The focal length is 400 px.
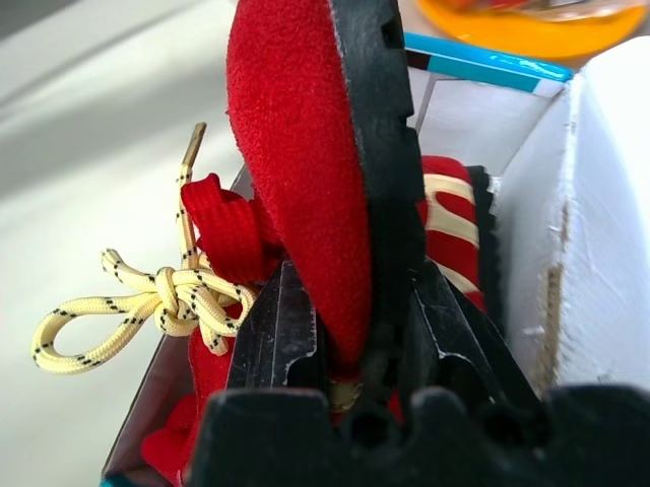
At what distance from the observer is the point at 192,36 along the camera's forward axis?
0.333 m

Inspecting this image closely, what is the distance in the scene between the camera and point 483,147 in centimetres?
21.3

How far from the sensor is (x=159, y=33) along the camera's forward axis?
336 mm

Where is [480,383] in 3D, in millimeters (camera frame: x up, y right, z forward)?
(-22, 24, 61)

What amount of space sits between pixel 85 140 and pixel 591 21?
382 millimetres

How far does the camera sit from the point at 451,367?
64 mm

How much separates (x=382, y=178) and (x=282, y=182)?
0.017 meters

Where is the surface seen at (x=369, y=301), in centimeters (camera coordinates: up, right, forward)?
(-1.1, 0.8, 7.1)

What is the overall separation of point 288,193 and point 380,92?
0.074ft

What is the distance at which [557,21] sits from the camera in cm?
30.2

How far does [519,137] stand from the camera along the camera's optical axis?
0.667 feet

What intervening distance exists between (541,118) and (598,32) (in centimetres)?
17.5

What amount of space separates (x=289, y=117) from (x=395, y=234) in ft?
0.088

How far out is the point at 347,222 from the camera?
6.5 cm

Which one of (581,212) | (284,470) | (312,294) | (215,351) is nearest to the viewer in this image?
(284,470)

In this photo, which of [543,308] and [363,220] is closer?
[363,220]

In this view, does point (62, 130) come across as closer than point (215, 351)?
No

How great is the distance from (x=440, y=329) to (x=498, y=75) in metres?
0.158

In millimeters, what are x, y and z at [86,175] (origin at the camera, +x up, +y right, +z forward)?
(44, -158, 267)

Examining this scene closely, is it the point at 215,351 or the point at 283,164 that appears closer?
the point at 283,164

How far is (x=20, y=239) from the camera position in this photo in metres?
0.244

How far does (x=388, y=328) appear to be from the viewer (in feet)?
0.245

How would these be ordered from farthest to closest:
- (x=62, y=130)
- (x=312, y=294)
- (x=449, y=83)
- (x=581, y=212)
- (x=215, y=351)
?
(x=62, y=130)
(x=449, y=83)
(x=581, y=212)
(x=215, y=351)
(x=312, y=294)
